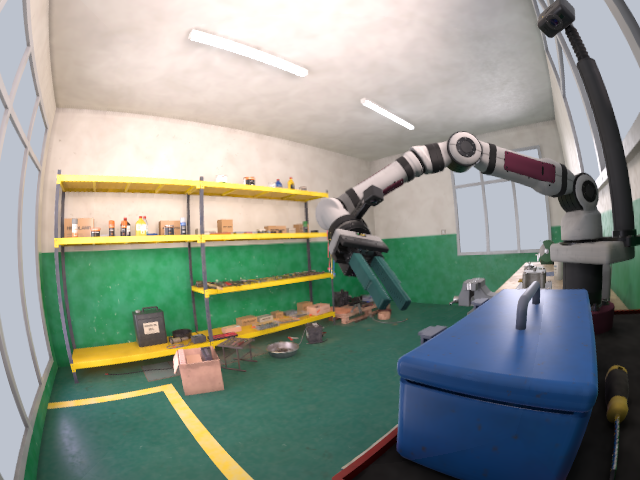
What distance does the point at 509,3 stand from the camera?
1.313 m

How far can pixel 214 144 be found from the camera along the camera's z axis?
355.4 centimetres

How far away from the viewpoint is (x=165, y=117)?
3.065 m

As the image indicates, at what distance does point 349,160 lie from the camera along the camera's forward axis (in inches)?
214.70

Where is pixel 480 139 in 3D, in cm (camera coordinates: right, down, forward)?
(271.1, -169.8, 415.9)

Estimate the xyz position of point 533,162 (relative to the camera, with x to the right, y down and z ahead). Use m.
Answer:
(0.423, -0.154, 0.449)

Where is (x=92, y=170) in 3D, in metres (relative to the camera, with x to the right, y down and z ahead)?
(-2.535, -0.775, 2.456)

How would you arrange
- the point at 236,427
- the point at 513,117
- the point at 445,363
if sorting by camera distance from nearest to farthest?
the point at 445,363 < the point at 236,427 < the point at 513,117

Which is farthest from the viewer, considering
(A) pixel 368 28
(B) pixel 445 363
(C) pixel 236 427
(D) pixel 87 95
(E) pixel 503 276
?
(E) pixel 503 276

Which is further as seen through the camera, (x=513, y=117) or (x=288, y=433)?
(x=513, y=117)

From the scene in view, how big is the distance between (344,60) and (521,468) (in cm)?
290.1

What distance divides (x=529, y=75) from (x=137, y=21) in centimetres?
376.0

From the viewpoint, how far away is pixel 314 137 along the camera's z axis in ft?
14.385

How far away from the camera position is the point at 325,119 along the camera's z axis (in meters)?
3.722

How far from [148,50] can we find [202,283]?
2.504m

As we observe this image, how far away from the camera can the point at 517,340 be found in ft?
0.699

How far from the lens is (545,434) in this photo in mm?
122

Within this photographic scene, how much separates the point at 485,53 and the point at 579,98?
1408 millimetres

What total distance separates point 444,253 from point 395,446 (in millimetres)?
5006

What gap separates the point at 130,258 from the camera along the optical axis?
2.763m

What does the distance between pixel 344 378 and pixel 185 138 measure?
3308mm

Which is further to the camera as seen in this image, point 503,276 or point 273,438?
point 503,276

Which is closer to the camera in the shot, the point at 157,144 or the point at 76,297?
the point at 76,297
